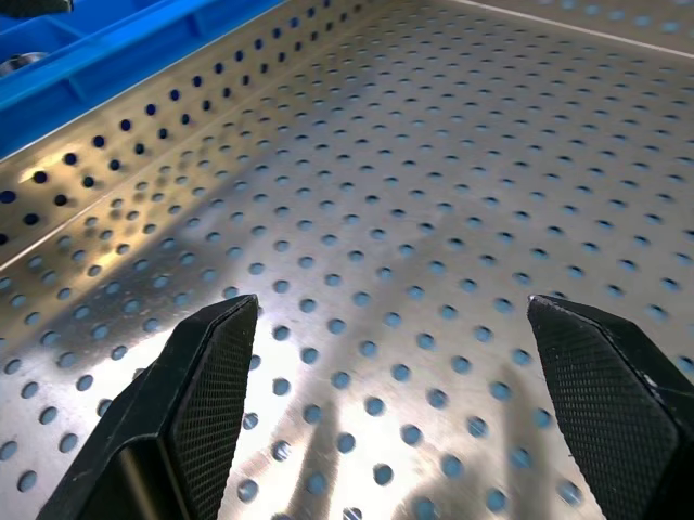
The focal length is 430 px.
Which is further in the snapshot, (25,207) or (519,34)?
(519,34)

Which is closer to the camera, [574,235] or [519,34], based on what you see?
[574,235]

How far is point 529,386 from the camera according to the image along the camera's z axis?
144 millimetres

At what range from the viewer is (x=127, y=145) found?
0.217m

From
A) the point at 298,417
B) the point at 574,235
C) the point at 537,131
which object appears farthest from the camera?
the point at 537,131

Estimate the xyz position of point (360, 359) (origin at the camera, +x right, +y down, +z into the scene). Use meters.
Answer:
(0.006, 0.035, 0.155)

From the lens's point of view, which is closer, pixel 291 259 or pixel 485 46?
pixel 291 259

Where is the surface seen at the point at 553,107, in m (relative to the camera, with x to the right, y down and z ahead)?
(0.114, -0.083, 0.229)

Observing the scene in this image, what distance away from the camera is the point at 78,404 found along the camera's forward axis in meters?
0.152

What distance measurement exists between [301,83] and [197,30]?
68 millimetres

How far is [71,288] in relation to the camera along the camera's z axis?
185 mm

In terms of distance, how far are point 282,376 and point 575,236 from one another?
132 millimetres

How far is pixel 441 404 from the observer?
143 mm

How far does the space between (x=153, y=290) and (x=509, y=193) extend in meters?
0.163

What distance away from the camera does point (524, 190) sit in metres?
0.196

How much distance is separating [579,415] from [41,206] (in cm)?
22.9

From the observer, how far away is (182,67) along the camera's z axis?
22.0cm

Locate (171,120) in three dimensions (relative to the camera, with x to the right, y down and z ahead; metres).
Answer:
(-0.092, -0.076, 0.229)

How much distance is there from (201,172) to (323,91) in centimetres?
9.3

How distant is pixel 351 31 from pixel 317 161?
0.138m

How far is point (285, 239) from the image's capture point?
19.0cm

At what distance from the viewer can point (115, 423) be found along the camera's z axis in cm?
6.0

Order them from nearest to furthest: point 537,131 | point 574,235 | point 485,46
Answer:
point 574,235 → point 537,131 → point 485,46
